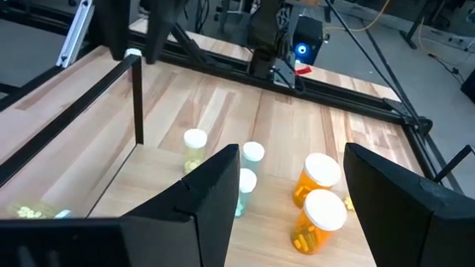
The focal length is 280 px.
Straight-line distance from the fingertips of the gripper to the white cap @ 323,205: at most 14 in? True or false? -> true
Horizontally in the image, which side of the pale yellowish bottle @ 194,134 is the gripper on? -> right
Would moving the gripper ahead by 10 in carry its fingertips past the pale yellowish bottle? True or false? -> true
